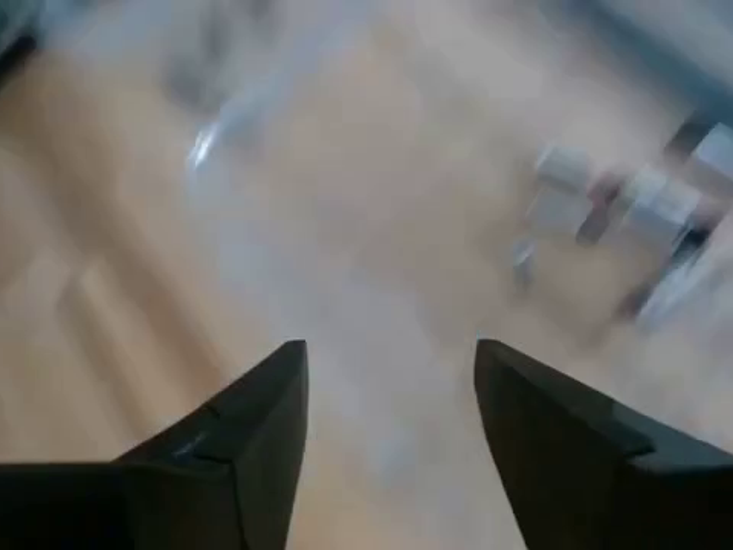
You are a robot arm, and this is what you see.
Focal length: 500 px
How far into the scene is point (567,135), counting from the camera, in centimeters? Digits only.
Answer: 31.3
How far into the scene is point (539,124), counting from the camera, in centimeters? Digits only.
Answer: 31.9
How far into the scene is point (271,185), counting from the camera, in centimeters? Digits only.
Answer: 35.5
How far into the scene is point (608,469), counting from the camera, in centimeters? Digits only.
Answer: 6.2
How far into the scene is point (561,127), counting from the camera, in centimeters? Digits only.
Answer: 31.5
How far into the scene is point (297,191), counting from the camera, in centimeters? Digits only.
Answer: 34.9
